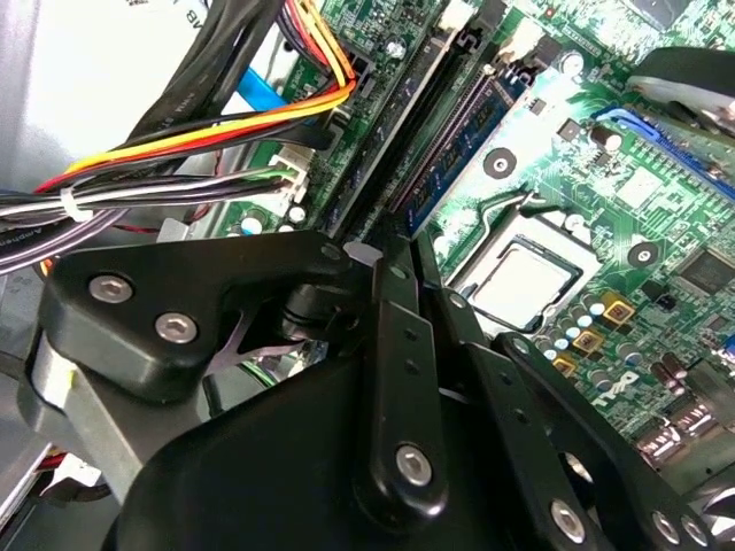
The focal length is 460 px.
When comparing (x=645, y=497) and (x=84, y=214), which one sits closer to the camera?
(x=645, y=497)

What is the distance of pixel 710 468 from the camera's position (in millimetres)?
194

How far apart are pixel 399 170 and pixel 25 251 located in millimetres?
118

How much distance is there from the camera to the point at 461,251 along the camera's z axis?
0.187m

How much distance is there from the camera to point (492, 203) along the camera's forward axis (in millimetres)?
176

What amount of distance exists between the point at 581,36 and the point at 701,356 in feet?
0.535

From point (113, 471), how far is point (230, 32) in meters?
0.085

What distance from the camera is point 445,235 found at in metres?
0.183

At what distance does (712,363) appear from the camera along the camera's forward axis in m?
0.216

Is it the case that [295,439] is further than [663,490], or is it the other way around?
[663,490]

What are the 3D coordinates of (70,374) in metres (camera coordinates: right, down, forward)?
(-0.048, 0.017, 0.073)

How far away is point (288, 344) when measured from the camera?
11.3cm

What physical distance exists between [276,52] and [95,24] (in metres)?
0.068

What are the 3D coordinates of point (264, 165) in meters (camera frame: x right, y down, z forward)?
(-0.031, -0.033, 0.140)

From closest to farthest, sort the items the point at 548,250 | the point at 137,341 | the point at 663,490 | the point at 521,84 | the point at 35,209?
the point at 137,341 < the point at 663,490 < the point at 35,209 < the point at 521,84 < the point at 548,250

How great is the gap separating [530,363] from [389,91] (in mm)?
99

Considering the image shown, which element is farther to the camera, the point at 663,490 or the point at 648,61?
the point at 648,61

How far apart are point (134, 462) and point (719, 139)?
138mm

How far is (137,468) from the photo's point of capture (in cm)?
6.4

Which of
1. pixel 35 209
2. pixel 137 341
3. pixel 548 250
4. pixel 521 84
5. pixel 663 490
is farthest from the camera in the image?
pixel 548 250

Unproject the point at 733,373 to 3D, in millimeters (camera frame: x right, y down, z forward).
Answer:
(174, 48, 213)

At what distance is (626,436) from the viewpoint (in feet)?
0.799

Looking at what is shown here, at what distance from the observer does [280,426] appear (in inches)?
2.71
